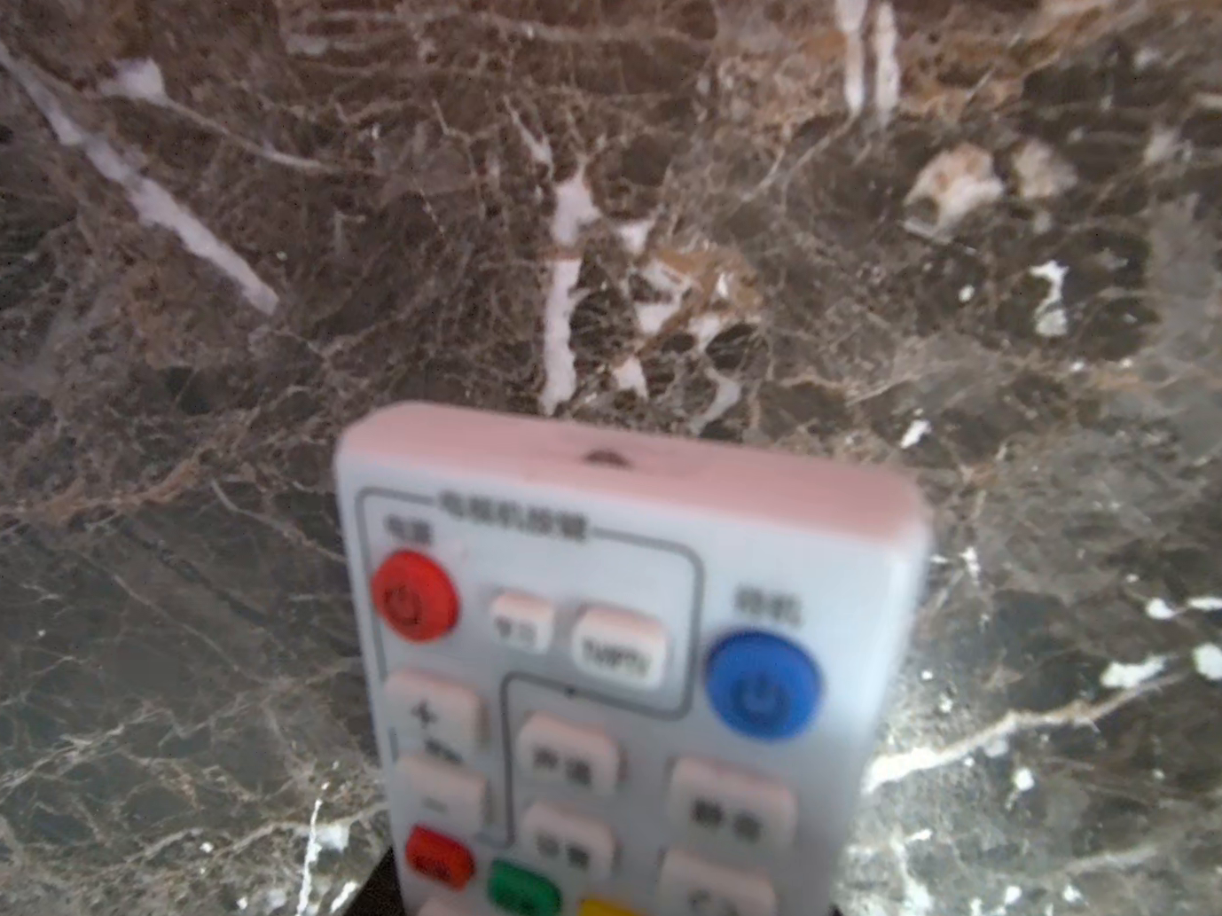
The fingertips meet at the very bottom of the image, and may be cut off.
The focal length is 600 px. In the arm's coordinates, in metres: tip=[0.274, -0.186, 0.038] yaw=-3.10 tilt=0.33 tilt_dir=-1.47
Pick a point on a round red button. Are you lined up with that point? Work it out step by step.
Round red button: at (415, 595)
Spot straight below the gripper: (583, 756)
Offset right in the image ≈ -0.013 m
Offset up in the image ≈ 0.049 m
Image right, in the arm's axes = (cos(yaw), sin(yaw)) = (cos(-3.10), sin(-3.10)) = (-0.999, -0.042)
Image up, in the arm's axes = (-sin(yaw), cos(yaw)) = (0.042, -0.999)
Move = offset right × image right + offset up × image up = -0.013 × (-0.999, -0.042) + 0.049 × (0.042, -0.999) = (0.015, -0.048) m
New position = tip + move = (0.274, -0.186) + (0.015, -0.048) = (0.289, -0.234) m
Length of the move = √(0.015² + (-0.048)²) = 0.050 m
Lined up (within 0.02 m)? 0.050 ≥ 0.02, so no
